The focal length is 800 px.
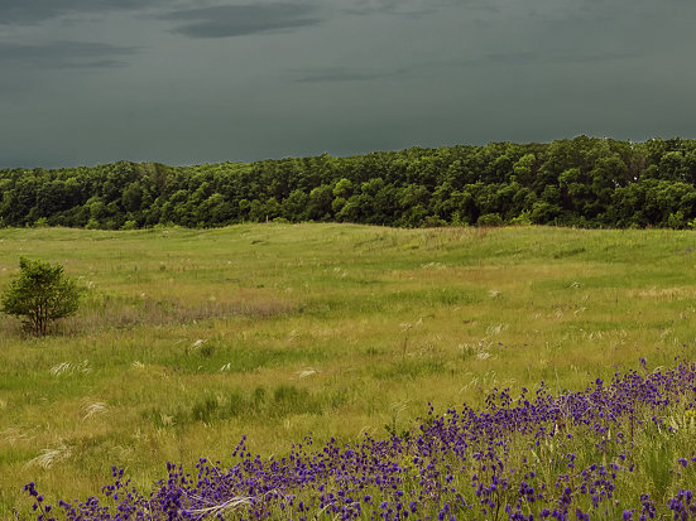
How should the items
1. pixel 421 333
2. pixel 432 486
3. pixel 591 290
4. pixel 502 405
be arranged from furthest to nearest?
pixel 591 290 > pixel 421 333 > pixel 502 405 > pixel 432 486

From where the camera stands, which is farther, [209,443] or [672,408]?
[209,443]

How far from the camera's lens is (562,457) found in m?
7.82

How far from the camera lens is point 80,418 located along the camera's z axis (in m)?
15.9

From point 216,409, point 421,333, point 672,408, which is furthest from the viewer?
point 421,333

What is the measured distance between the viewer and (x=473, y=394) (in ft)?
49.0

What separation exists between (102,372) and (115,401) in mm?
3433

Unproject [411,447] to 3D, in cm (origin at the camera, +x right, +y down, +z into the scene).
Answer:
(76, 226, 951)

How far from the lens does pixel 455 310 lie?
29269mm

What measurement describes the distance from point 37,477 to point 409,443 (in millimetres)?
5865

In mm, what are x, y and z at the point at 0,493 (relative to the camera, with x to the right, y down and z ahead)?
(-4916, 3325, 11176)

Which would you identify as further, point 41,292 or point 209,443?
point 41,292

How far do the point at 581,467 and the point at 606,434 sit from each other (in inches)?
29.5

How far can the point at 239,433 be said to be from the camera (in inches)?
543

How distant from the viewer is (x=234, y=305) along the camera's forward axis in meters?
32.9

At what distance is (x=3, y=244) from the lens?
80136 mm

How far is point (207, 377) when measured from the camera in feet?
63.8

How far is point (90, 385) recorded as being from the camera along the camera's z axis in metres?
19.3

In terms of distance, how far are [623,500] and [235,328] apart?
21.9m

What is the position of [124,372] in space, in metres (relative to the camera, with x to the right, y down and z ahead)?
(-5.78, 2.94, 20.57)

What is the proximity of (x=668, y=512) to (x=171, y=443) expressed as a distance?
9463 millimetres

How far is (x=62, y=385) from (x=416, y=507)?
15.1m

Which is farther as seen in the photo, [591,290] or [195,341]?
[591,290]
